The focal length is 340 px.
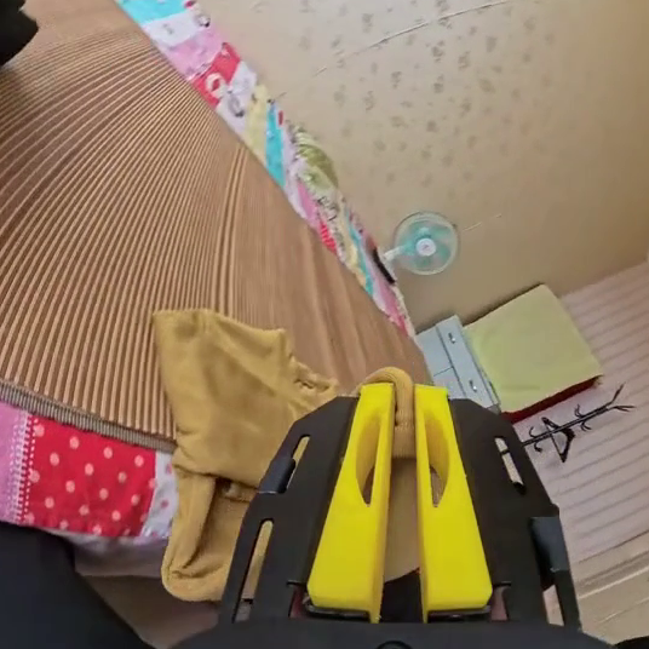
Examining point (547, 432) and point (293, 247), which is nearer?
point (293, 247)

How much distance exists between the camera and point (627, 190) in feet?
6.32

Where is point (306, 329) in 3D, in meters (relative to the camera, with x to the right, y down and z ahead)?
(-0.037, 0.011, 0.724)

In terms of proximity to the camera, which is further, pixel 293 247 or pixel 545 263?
pixel 545 263

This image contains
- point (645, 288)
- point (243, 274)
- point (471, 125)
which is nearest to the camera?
point (243, 274)

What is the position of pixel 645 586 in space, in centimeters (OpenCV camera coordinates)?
(143.6, 117.0, 75.4)

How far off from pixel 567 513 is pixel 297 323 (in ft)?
8.84

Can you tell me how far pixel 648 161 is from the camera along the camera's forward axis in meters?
1.71

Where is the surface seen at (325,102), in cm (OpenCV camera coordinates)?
(-5.2, -106.5, 149.9)

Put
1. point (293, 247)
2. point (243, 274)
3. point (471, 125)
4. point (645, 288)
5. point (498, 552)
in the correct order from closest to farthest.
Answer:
point (498, 552), point (243, 274), point (293, 247), point (471, 125), point (645, 288)

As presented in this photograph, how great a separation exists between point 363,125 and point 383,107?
0.13 metres

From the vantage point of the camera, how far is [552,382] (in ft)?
7.25

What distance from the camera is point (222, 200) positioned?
655mm

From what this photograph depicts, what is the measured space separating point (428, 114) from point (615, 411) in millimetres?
2691

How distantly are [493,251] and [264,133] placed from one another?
1895mm

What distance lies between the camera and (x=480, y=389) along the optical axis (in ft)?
7.77

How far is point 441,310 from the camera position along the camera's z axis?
274.7 cm

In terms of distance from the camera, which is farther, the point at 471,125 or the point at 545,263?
the point at 545,263

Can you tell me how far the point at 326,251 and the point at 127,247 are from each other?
32.55 inches

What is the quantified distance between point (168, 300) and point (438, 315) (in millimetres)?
2659

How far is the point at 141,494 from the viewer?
0.26m

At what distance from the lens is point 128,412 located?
0.28 m

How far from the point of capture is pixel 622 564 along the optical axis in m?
1.45
